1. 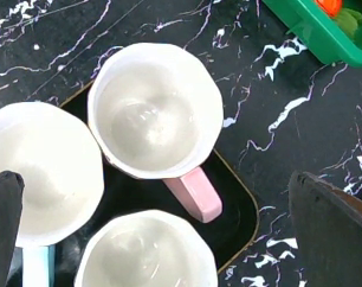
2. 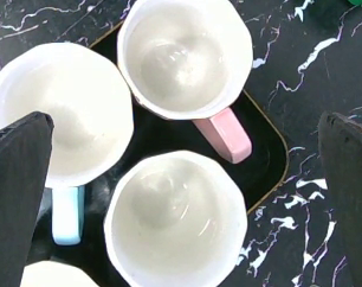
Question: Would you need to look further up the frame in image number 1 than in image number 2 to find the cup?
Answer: no

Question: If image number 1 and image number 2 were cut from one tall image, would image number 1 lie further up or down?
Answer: up

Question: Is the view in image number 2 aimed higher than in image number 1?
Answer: no

